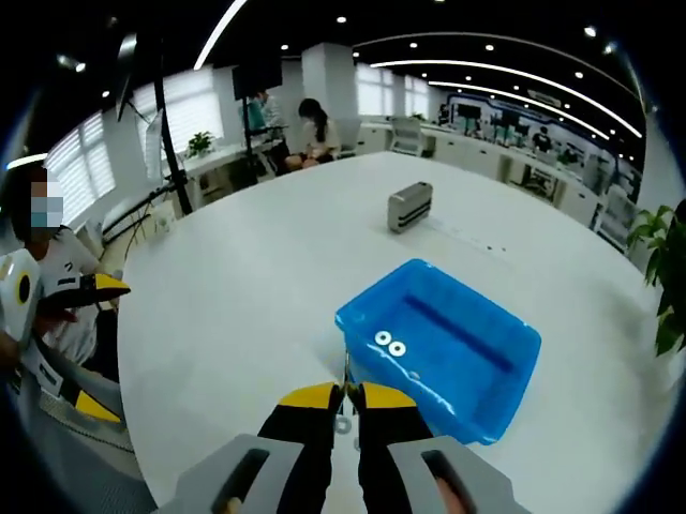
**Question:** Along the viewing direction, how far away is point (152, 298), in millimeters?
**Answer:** 279 millimeters or so.

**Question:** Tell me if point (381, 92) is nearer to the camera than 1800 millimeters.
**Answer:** No.

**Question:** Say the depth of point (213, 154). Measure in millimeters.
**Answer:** Approximately 1855 millimeters.

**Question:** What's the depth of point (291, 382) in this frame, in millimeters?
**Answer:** That's 191 millimeters.

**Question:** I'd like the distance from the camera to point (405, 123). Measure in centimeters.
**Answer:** I'd say 222.8 centimeters.

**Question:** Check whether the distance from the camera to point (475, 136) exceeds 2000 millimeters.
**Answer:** Yes.

